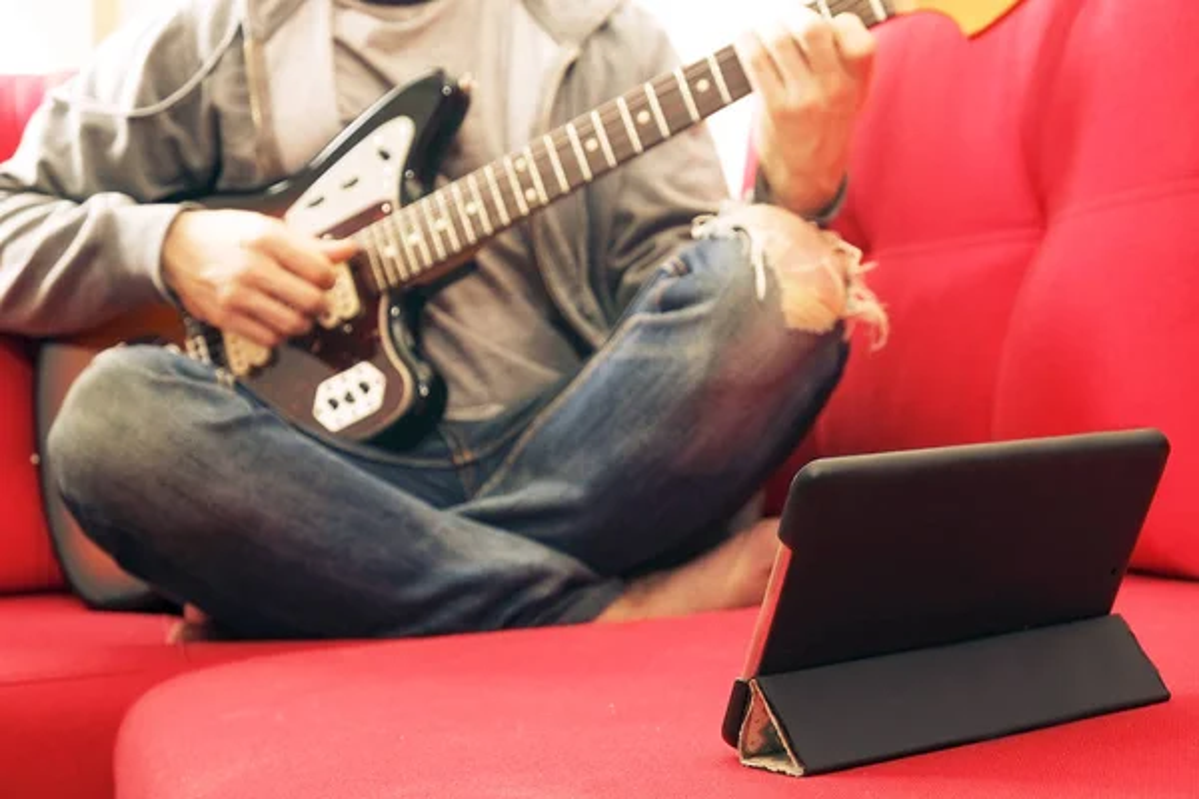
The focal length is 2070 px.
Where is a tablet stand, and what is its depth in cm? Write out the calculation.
Position in the image: (942, 696)
Opposite edges: (738, 736), (1146, 660)
Size in the image = √((1146 − 738)² + (736 − 660)²) = 415 px
True size ≈ 21.4 cm
Depth = focal length × true size / size in the image = 2070 × 21.4 / 415 = 106.7 cm
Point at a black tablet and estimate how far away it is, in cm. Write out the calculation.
Position in the image: (948, 546)
Opposite edges: (760, 614), (1160, 478)
Size in the image = √((1160 − 760)² + (614 − 478)²) = 422 px
True size ≈ 21.7 cm
Depth = focal length × true size / size in the image = 2070 × 21.7 / 422 = 106.4 cm
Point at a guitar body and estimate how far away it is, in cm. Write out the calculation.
Position in the image: (366, 328)
Opposite edges: (46, 428), (466, 96)
Size in the image = √((466 − 46)² + (428 − 96)²) = 535 px
True size ≈ 43.2 cm
Depth = focal length × true size / size in the image = 2070 × 43.2 / 535 = 167.1 cm
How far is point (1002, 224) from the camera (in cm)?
153.4
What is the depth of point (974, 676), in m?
1.083
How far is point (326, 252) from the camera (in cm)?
165.0
